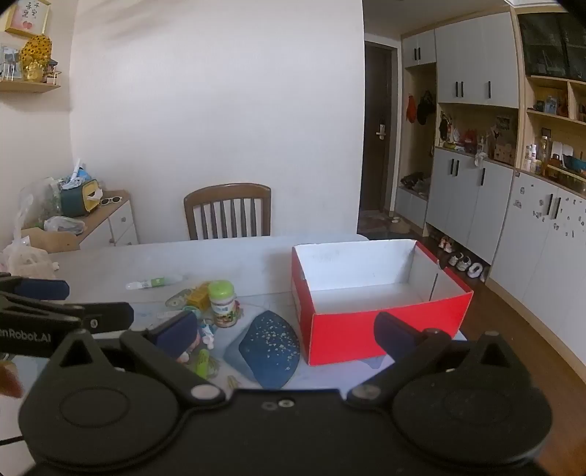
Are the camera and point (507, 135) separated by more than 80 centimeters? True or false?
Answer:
True.
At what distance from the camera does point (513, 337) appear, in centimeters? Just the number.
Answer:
127.3
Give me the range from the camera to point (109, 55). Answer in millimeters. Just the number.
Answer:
919
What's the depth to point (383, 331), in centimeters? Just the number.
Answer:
11.6
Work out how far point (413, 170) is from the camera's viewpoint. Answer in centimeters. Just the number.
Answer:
299.6
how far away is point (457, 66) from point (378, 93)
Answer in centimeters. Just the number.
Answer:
114.8
